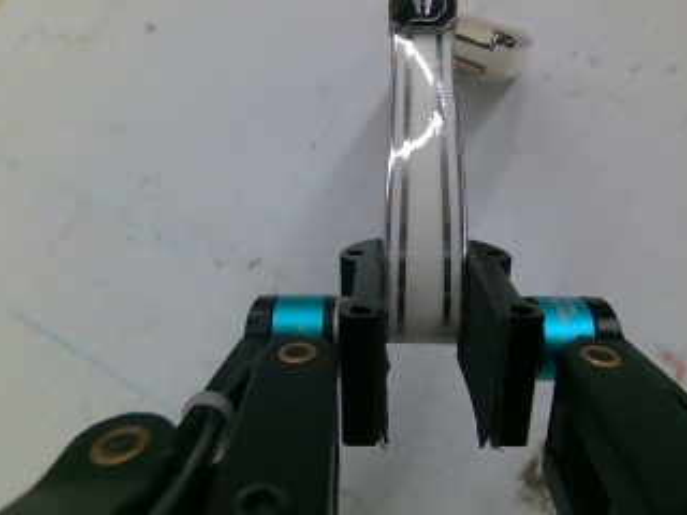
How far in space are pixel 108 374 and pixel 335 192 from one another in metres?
0.111

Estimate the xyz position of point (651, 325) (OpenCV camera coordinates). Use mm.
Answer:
(105, 23, 151)

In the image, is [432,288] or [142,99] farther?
[142,99]

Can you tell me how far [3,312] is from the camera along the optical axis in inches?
7.84

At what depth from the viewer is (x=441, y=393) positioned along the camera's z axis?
0.512ft

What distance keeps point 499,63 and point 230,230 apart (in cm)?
12.9

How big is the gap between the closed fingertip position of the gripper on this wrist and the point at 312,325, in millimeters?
42

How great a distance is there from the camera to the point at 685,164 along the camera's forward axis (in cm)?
16.7

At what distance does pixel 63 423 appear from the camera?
6.99 inches

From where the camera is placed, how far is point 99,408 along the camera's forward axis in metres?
0.177

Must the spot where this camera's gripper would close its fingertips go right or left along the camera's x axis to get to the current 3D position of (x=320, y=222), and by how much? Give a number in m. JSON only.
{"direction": "left", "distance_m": 0.026}

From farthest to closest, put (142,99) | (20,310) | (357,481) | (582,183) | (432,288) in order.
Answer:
(142,99) → (20,310) → (582,183) → (357,481) → (432,288)

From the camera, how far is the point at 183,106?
0.220m

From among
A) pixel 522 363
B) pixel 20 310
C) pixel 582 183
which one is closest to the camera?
pixel 522 363

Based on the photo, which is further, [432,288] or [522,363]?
[432,288]

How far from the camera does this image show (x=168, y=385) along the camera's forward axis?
17.5 centimetres

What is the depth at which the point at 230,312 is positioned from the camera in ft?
0.592

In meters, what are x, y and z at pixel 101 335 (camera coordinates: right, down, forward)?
(-0.093, 0.030, 0.187)

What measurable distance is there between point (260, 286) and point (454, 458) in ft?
0.304

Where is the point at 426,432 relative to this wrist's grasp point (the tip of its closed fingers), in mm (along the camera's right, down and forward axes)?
(10, 51, 40)

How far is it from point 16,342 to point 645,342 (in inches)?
9.25

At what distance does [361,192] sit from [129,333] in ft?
0.347

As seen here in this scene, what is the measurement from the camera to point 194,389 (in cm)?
17.3

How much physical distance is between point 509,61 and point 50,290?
211 mm

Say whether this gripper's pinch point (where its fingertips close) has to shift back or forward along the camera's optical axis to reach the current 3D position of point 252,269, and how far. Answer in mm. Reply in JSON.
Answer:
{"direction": "forward", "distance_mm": 72}

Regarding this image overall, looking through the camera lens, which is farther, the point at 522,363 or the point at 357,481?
the point at 357,481

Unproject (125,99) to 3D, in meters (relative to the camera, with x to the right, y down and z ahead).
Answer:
(-0.103, -0.075, 0.228)
